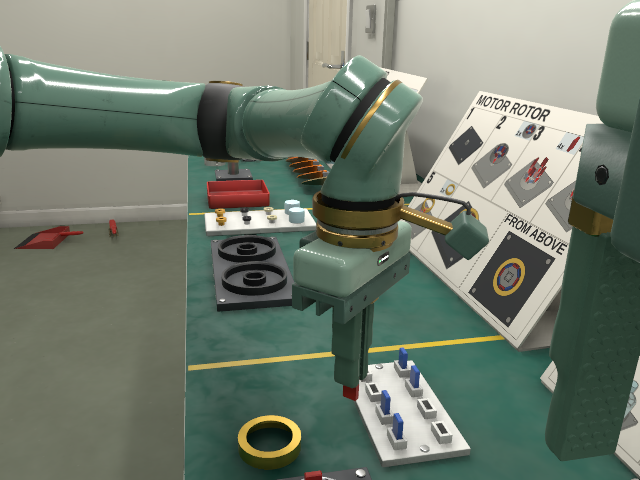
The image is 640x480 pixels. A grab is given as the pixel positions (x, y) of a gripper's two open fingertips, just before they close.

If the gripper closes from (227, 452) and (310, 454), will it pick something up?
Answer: Yes

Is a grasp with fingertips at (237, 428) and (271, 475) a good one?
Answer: Yes

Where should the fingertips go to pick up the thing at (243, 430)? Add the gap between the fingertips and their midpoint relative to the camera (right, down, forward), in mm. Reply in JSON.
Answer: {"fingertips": [[226, 446], [312, 442]], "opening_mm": 79, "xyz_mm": [-46, 189, 528]}

